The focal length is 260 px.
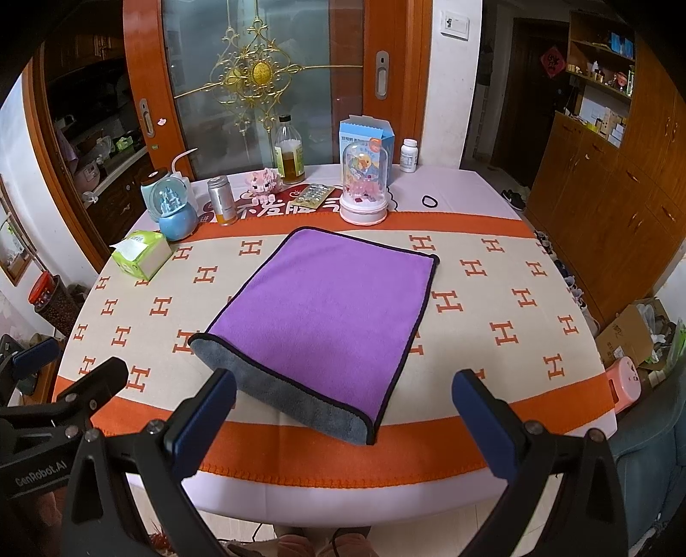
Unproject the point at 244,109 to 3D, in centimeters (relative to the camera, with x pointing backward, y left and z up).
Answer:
(-63.4, 31.4, 58.6)

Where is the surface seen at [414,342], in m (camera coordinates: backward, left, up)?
(-0.372, -0.104, -0.071)

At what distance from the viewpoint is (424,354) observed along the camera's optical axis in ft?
1.179

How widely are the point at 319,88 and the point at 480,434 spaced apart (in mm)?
876

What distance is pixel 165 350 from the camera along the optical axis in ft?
1.171

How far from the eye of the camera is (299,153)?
24.37 inches

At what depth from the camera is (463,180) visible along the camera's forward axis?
72.1 cm

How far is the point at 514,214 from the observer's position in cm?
60.7

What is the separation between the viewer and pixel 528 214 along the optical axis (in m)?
1.907

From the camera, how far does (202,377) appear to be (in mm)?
334

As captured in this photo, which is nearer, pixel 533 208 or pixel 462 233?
pixel 462 233

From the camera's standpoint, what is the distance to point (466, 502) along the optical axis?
0.220 metres

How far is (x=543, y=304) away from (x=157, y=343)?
71.7 centimetres

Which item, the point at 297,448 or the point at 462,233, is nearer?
the point at 297,448

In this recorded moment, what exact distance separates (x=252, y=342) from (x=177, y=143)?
2.568 ft

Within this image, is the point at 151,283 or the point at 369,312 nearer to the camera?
the point at 369,312

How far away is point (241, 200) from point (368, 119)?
0.389 meters

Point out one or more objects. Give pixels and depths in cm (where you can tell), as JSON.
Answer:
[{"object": "blue carton", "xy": [365, 142]}, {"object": "black hair tie", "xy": [429, 200]}, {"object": "tablecloth", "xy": [493, 309], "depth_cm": 40.7}]
